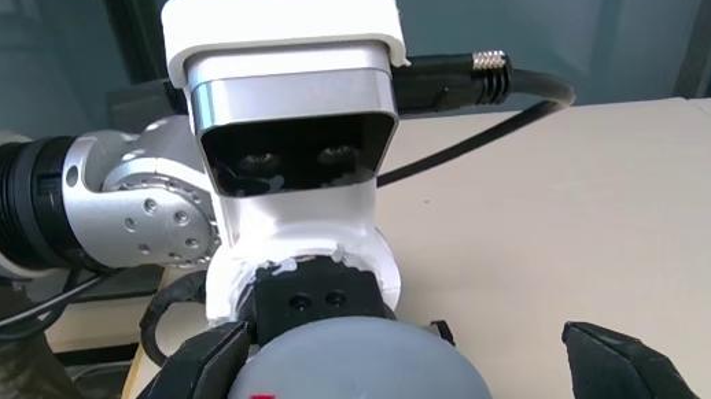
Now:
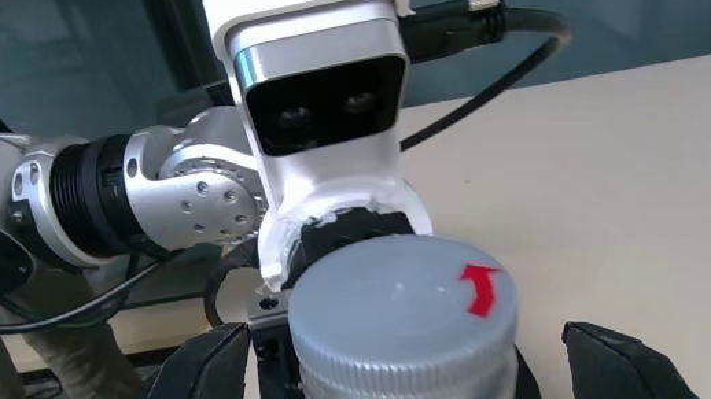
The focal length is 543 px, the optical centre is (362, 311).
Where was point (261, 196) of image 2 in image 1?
[217, 218]
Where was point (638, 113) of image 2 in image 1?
[593, 150]
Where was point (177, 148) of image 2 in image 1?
[127, 158]
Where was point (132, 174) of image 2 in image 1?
[72, 183]
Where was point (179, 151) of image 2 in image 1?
[128, 162]
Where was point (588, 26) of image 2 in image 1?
[545, 58]
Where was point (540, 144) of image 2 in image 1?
[498, 173]
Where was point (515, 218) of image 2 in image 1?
[472, 247]
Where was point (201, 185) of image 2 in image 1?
[149, 203]
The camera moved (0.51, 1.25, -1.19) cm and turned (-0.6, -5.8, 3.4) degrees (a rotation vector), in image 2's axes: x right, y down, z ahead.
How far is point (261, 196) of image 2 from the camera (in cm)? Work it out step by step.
Match in image 1: (217, 218)
Lens distortion: small
With the camera's turn undone = (217, 218) rotated by (0.6, 5.8, -3.4) degrees = (269, 221)
Shift in y = 221 - 196 = 25 px
Pixels from centre = 221 - 311 = -90 px
Depth = (focal length * move down - pixels from centre * move ahead) / shift = (543 * 1.25 - (-90) * (-1.19)) / 25 = (678.75 - 107.1) / 25 = 571.65 / 25 = 22.9 cm
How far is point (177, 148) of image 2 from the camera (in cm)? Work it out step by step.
Match in image 1: (127, 158)
Lens distortion: small
With the camera's turn undone = (127, 158) rotated by (0.6, 5.8, -3.4) degrees = (181, 170)
Shift in y = 170 - 148 = 22 px
Pixels from centre = 170 - 311 = -141 px
Depth = (focal length * move down - pixels from centre * move ahead) / shift = (543 * 1.25 - (-141) * (-1.19)) / 22 = (678.75 - 167.79) / 22 = 510.96 / 22 = 23.2 cm
